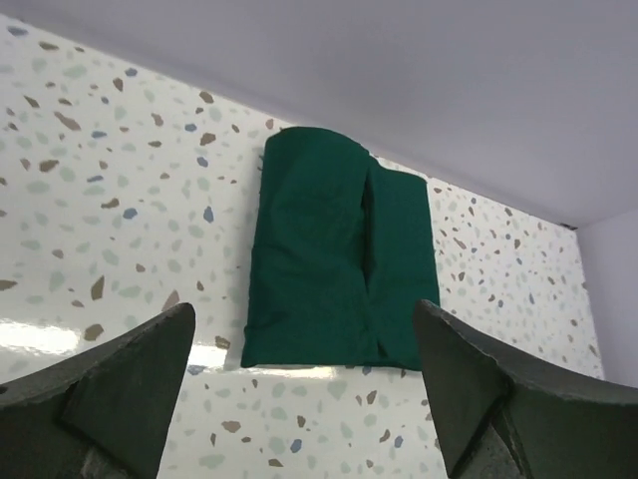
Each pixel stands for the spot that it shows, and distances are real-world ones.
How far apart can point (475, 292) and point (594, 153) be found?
0.996 ft

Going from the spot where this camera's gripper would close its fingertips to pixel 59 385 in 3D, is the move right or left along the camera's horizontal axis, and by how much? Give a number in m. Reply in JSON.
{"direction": "left", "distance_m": 0.044}

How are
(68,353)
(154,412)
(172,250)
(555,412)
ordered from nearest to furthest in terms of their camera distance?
(555,412)
(154,412)
(68,353)
(172,250)

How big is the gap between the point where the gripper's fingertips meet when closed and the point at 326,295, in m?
0.311

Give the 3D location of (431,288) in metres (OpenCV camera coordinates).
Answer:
(0.149, 0.065, 0.548)

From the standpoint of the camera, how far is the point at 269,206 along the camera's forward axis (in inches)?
18.12

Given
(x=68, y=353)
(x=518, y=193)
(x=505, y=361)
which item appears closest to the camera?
(x=505, y=361)

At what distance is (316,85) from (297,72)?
3.3 centimetres

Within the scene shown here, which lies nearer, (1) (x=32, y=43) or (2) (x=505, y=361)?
(2) (x=505, y=361)

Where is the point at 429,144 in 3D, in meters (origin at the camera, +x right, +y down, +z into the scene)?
(0.173, -0.165, 0.648)

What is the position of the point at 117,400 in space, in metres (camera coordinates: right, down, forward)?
(-0.049, 0.037, 0.090)

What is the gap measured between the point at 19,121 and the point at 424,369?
0.499 m

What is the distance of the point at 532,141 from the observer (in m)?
0.621

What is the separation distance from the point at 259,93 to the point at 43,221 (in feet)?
1.055

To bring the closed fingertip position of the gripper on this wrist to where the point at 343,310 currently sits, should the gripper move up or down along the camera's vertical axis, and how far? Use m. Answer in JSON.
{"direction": "down", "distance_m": 0.056}

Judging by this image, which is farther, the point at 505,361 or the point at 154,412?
the point at 154,412

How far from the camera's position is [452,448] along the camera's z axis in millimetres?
108

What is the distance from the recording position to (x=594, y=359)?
756mm

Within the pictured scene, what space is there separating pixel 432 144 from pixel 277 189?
1.025 feet

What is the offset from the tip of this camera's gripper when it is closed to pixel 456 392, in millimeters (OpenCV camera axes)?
(43, 16, -44)

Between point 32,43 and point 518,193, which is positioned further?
point 518,193

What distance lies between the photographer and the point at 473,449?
3.67 inches

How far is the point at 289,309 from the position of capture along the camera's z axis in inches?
17.02

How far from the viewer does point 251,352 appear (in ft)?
1.356

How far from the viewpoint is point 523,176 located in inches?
28.07

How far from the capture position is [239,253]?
1.601 ft

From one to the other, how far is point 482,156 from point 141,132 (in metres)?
0.536
